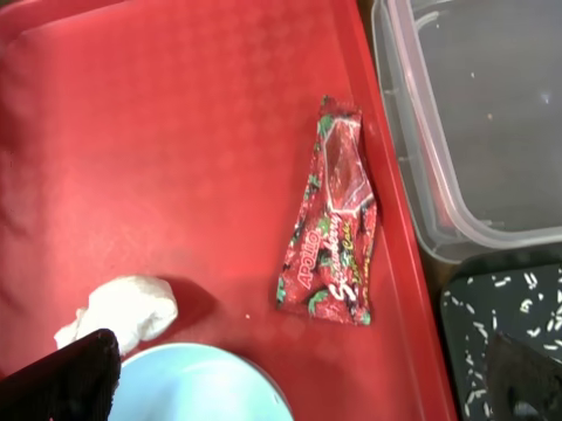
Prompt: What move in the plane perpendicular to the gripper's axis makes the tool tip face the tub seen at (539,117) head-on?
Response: In the plane normal to the approach direction, the tool must move to align with the tub seen at (539,117) by 14.4 cm right and 2.7 cm up.

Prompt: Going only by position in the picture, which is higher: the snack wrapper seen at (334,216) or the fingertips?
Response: The snack wrapper seen at (334,216) is higher in the picture.

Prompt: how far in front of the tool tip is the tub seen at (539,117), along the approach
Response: Along where the gripper points, the separation between its tips and the tub seen at (539,117) is 16.1 cm.

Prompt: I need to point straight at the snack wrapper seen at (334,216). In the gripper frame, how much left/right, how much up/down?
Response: To center the snack wrapper seen at (334,216) on the tool axis, the gripper moves 2.0 cm right and 2.9 cm down.

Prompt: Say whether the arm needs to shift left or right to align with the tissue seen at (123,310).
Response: The tissue seen at (123,310) lies to the gripper's left.

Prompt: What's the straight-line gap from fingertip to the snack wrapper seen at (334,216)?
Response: The distance separating the snack wrapper seen at (334,216) from the fingertips is 14.2 cm.

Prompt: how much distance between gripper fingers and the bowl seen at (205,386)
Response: The straight-line distance between the gripper tips and the bowl seen at (205,386) is 15.9 cm.

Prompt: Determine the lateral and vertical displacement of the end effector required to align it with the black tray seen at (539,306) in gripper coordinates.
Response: Aligning the claw with the black tray seen at (539,306) in the gripper frame takes 13.3 cm right and 6.6 cm down.

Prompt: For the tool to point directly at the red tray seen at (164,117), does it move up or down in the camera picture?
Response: As shown by the wrist cam, the gripper reaches the red tray seen at (164,117) in aim by moving up.

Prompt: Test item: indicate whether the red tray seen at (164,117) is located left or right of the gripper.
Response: With the gripper as reference, the red tray seen at (164,117) sits to the left.

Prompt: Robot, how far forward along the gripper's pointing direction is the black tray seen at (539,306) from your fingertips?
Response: Along the gripper's pointing direction, the black tray seen at (539,306) lies ahead of the fingertips by 9.8 cm.

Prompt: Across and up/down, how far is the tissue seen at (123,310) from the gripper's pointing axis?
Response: The sideways and vertical offset from the gripper's axis to the tissue seen at (123,310) is 9.9 cm left and 6.7 cm down.

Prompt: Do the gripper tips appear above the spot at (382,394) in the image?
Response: Yes.

